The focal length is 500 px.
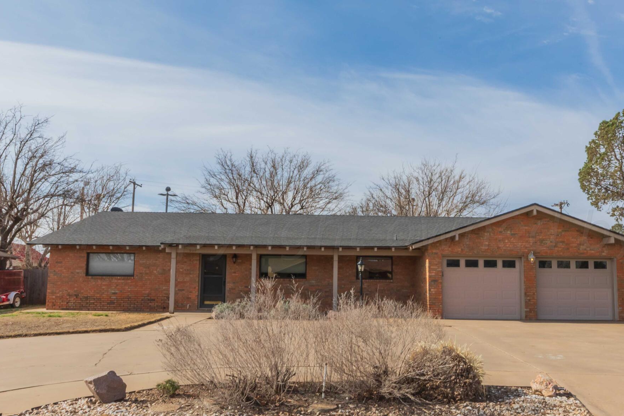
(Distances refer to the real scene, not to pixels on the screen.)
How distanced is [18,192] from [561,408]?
3136 cm

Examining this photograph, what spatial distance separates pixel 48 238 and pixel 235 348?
50.4 feet

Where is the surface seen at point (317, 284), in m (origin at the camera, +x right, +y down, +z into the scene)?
(0.22, 2.79, 17.80)

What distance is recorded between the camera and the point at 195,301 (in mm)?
17853

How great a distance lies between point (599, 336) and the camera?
10.9m

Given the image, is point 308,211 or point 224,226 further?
point 308,211

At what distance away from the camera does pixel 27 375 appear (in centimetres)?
688

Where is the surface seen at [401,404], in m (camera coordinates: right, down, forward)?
(0.96, 2.09, 5.14)

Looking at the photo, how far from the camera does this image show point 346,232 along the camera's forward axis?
1888cm

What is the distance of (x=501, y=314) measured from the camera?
15.3 m

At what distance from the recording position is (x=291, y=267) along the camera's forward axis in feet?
59.6

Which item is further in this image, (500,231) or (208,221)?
(208,221)

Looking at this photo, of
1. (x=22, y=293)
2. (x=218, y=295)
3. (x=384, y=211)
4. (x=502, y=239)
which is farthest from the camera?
(x=384, y=211)

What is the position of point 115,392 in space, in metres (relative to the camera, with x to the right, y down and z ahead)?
(-2.14, 2.04, 5.52)

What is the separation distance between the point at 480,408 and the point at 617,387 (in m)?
2.23

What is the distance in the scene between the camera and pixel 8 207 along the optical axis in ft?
96.4

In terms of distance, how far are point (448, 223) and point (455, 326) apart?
26.6 feet

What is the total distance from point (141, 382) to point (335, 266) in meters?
11.3

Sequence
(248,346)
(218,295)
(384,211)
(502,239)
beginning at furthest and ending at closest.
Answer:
1. (384,211)
2. (218,295)
3. (502,239)
4. (248,346)

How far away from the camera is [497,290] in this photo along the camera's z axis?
15.5 m

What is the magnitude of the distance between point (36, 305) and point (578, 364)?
20.8m

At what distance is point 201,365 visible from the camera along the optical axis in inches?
208

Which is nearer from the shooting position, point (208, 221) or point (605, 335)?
point (605, 335)
